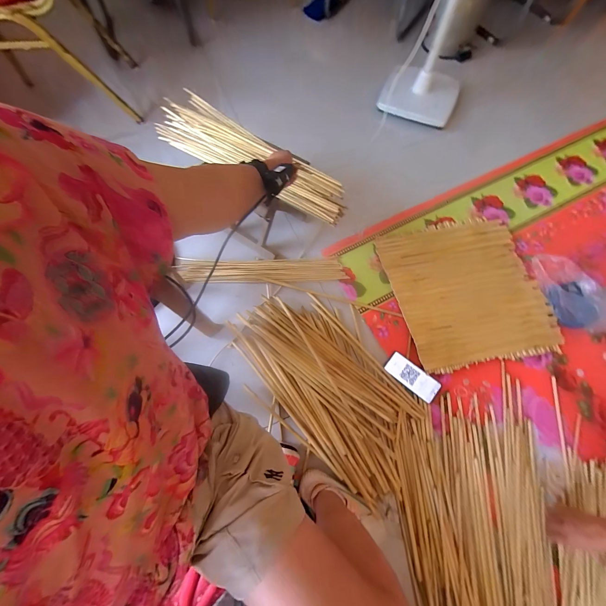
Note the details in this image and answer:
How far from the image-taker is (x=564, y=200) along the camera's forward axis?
1050mm

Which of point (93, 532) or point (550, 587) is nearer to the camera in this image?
point (93, 532)

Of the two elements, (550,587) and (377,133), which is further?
(377,133)

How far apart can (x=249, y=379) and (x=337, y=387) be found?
0.897ft

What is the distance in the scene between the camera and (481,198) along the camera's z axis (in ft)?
3.428

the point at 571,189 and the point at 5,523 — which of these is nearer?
the point at 5,523

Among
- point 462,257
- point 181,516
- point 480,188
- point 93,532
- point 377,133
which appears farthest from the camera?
point 377,133

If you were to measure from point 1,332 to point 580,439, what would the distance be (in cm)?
118.9

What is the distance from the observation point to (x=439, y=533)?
26.44 inches

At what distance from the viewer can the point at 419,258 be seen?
3.065ft

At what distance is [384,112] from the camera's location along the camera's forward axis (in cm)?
115.5

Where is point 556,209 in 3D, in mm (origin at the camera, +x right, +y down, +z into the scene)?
(995, -366, 1028)

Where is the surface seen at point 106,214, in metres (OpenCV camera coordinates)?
(-0.144, -0.065, 0.192)

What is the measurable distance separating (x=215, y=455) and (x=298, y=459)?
391mm

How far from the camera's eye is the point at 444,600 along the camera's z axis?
63.2cm

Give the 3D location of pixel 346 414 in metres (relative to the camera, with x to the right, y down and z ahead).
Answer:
(0.122, 0.310, 0.730)

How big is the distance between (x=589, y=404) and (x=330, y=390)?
30.48 inches

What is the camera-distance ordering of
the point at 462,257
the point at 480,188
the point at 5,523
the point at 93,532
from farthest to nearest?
the point at 480,188
the point at 462,257
the point at 93,532
the point at 5,523

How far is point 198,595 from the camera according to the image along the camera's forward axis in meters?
0.617

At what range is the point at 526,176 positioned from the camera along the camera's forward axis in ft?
3.576

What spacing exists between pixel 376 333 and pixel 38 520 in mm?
802

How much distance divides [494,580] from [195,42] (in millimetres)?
2497

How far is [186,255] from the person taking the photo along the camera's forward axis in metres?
0.917
